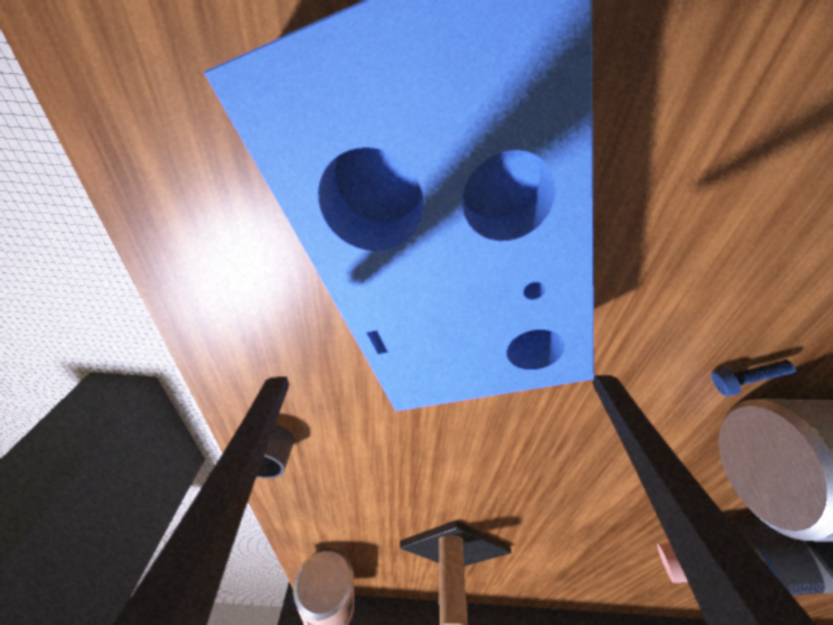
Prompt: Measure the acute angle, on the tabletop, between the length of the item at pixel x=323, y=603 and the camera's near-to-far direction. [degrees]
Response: 3°

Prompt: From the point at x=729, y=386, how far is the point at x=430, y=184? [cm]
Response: 21 cm

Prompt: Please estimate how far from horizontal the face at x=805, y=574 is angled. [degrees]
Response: 42°

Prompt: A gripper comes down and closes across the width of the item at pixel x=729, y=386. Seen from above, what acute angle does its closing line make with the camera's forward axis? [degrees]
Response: 29°

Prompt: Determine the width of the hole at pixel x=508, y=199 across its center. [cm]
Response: 3 cm

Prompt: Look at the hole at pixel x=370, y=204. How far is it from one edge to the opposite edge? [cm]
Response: 3 cm

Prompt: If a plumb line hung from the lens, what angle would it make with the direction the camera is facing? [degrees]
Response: 38°

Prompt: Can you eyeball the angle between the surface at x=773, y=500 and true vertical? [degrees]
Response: 0°

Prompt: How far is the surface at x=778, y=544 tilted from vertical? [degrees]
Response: 3°

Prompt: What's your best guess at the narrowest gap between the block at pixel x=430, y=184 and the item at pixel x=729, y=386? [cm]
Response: 10 cm

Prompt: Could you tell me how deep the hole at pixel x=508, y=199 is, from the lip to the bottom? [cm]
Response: 2 cm

